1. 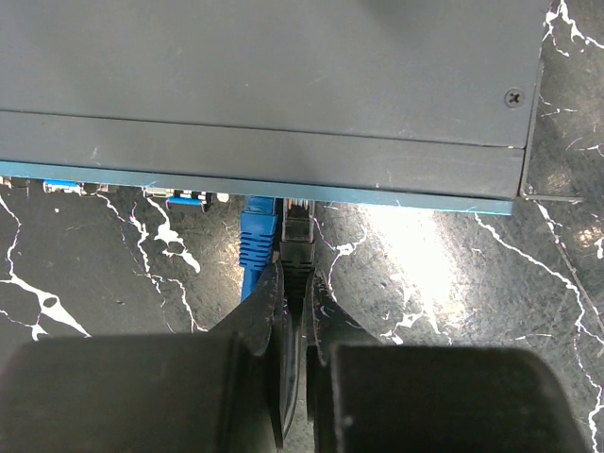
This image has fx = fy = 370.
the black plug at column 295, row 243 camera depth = 5.6 in.
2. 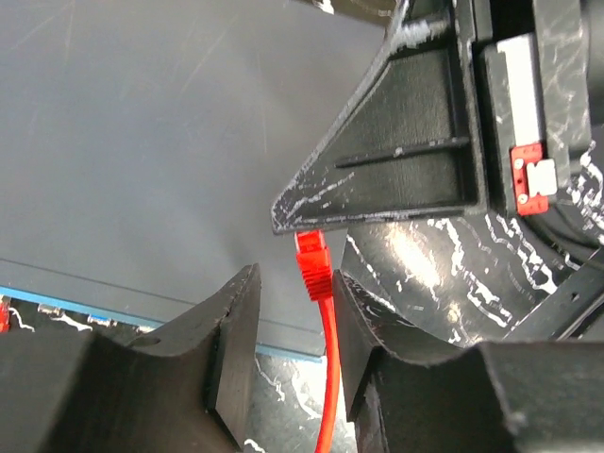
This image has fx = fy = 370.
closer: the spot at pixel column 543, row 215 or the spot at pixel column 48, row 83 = The spot at pixel column 48, row 83.
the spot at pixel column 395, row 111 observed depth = 5.0 in.
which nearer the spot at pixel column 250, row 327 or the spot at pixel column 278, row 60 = The spot at pixel column 250, row 327.
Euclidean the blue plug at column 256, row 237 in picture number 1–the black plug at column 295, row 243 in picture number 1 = 0.6 in.
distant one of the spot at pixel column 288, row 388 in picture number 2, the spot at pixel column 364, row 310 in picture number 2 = The spot at pixel column 288, row 388 in picture number 2.
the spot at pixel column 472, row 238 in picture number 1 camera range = 6.2 in.
